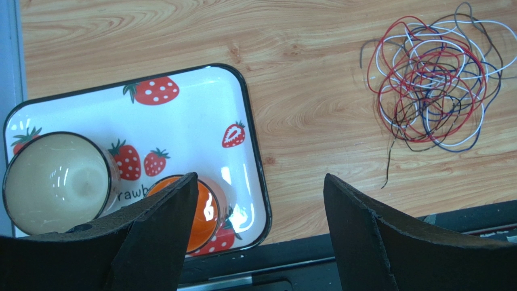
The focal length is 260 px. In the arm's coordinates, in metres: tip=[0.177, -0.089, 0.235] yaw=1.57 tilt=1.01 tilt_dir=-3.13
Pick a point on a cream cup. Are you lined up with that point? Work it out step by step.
Cream cup: at (57, 182)
Spot straight below the gripper: (264, 182)
Gap right in the picture ≈ -0.281 m
Gap up in the picture ≈ -0.003 m
Picture right, in the arm's axes = (cos(yaw), sin(yaw)) = (cos(1.57), sin(1.57)) = (0.001, 1.000)
Picture up, in the arm's axes = (-sin(yaw), cos(yaw)) = (-1.000, 0.001)
Move = gap right × picture right + gap up × picture up = -0.281 × (0.001, 1.000) + (-0.003) × (-1.000, 0.001) = (0.003, -0.281) m
Target = tip + move = (0.177, -0.089) + (0.003, -0.281) = (0.180, -0.370) m
Distance to move = √(0.003² + (-0.281)²) = 0.281 m
Lined up (within 0.02 m)? 0.281 ≥ 0.02, so no
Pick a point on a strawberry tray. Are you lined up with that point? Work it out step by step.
Strawberry tray: at (182, 115)
Spot straight below the gripper: (264, 182)
Gap right in the picture ≈ -0.122 m
Gap up in the picture ≈ 0.096 m
Picture right, in the arm's axes = (cos(yaw), sin(yaw)) = (cos(1.57), sin(1.57)) = (0.001, 1.000)
Picture up, in the arm's axes = (-sin(yaw), cos(yaw)) = (-1.000, 0.001)
Move = gap right × picture right + gap up × picture up = -0.122 × (0.001, 1.000) + 0.096 × (-1.000, 0.001) = (-0.096, -0.122) m
Target = tip + move = (0.177, -0.089) + (-0.096, -0.122) = (0.081, -0.211) m
Distance to move = √((-0.096)² + (-0.122)²) = 0.155 m
Lined up (within 0.02 m)? 0.155 ≥ 0.02, so no
